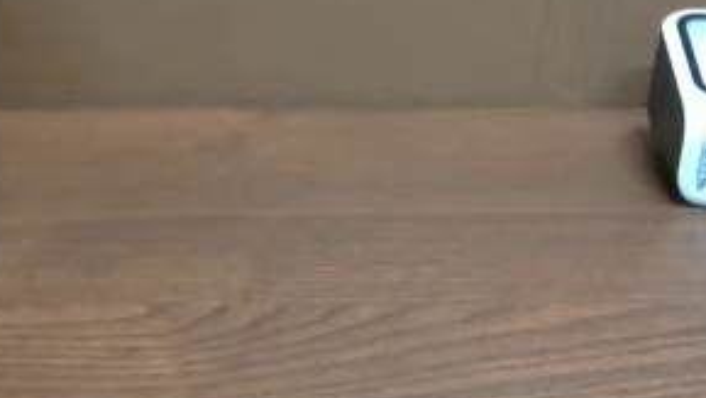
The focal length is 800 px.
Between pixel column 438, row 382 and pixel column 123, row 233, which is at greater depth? Pixel column 123, row 233
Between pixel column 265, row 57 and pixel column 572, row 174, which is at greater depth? Pixel column 265, row 57
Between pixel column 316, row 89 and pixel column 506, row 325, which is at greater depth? Pixel column 316, row 89
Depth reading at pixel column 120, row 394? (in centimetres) About 34.4 cm
